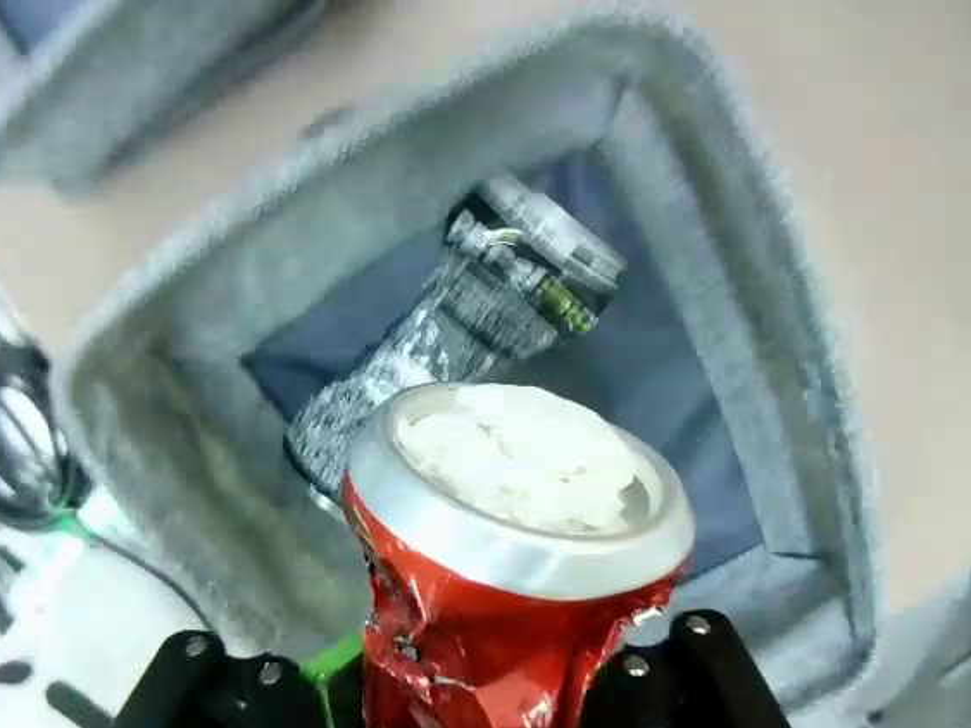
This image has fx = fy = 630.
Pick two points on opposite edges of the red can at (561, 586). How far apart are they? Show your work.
Actual size ≈ 5.6 cm
Opposite edges: (373, 594), (675, 582)
Size in pixels = √((675 − 373)² + (594 − 582)²) = 302 px
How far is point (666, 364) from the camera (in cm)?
23.6
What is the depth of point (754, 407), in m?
0.24
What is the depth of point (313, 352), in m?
0.24
